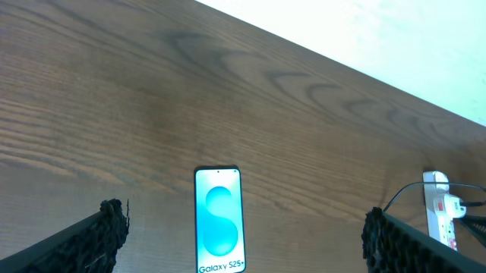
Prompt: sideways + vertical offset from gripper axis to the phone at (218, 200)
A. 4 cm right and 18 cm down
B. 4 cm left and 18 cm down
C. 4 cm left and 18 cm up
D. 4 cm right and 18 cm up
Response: B

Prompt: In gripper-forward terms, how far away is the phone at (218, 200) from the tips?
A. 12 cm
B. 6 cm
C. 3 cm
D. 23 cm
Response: D

